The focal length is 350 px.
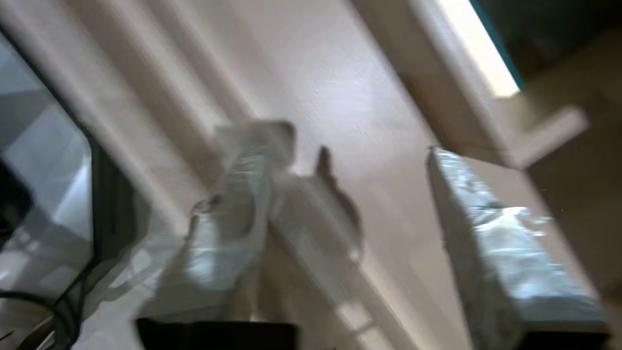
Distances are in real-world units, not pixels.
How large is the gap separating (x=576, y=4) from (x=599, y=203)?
21.4 cm

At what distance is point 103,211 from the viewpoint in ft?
1.37

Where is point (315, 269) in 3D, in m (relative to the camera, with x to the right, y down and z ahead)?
(0.006, 0.105, 0.386)

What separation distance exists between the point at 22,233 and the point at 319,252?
1.074 ft

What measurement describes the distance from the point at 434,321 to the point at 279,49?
344mm

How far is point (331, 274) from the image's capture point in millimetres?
386

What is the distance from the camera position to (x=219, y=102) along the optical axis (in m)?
0.36

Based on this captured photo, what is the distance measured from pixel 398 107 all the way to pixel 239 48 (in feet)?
0.57

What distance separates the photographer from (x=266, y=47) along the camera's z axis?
13.81 inches

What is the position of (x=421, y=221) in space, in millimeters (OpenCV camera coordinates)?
(122, 51, 375)

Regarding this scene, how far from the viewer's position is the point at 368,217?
0.38 meters

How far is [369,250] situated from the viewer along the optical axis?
0.38 m

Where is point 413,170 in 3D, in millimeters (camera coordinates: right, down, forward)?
(111, -4, 370)

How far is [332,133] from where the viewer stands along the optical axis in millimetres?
363

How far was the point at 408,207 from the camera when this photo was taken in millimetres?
373

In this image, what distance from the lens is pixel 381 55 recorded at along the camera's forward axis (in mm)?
354

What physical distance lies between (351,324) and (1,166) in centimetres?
41.8

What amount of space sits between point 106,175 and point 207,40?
0.20 meters
